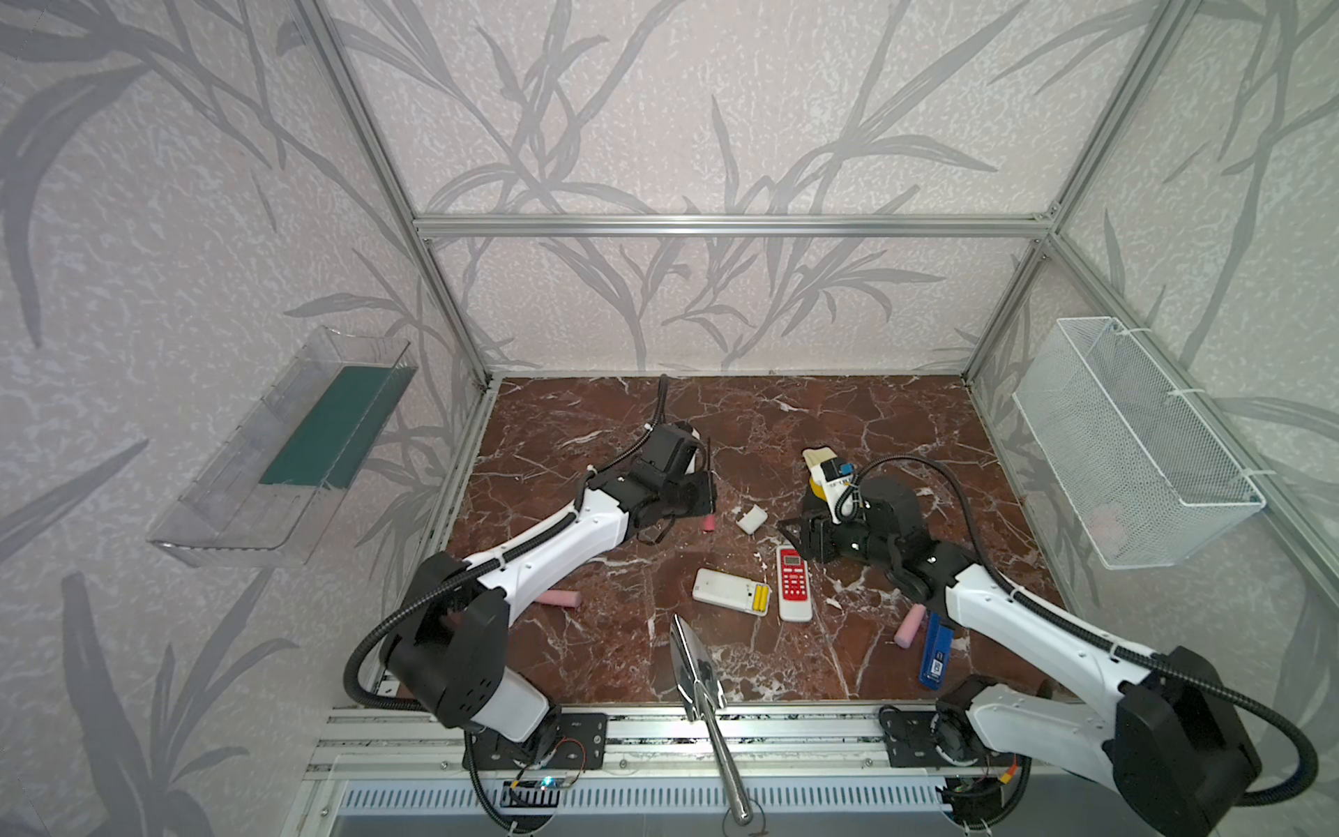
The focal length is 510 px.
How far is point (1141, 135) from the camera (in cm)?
80.2
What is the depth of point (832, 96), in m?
0.83
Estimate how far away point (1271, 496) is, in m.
0.60
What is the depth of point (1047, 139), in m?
0.88
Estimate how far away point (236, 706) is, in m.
0.63
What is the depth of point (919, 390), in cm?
122.0
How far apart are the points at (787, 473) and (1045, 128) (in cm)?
75.3
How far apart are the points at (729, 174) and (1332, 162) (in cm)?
75.9
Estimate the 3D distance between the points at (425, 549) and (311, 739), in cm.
33.7
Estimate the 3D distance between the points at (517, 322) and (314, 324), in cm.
45.4
